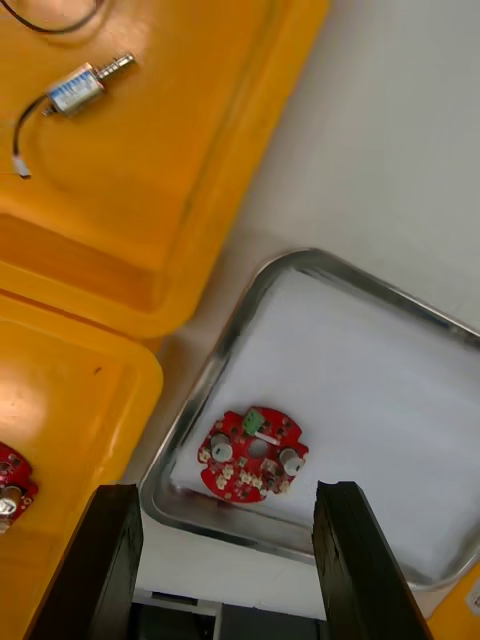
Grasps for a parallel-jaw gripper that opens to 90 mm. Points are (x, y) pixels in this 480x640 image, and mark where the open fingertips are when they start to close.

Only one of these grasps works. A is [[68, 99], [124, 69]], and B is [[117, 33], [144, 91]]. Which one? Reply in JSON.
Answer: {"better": "B", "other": "too_narrow"}

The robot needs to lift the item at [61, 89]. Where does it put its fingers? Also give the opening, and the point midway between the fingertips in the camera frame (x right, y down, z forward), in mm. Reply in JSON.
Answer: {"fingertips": [[76, 51], [115, 115]], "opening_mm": 37, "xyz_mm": [-78, -131, 226]}

